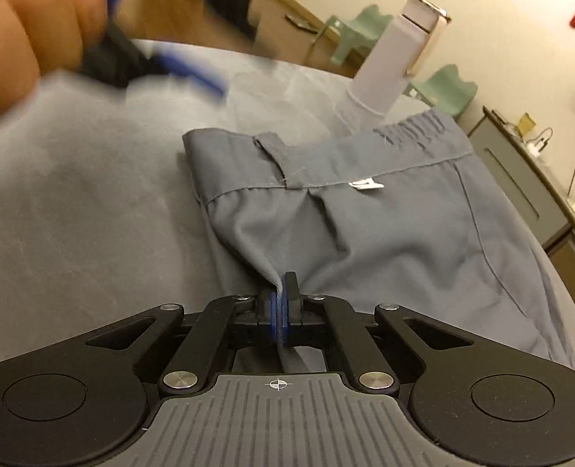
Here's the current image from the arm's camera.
How far is point (442, 101) from me, looking through this camera in m?
1.68m
distance camera point (555, 143)
Report lengths in m.
1.21m
how far point (442, 101) from point (347, 68)
Report lengths in m.
0.79m
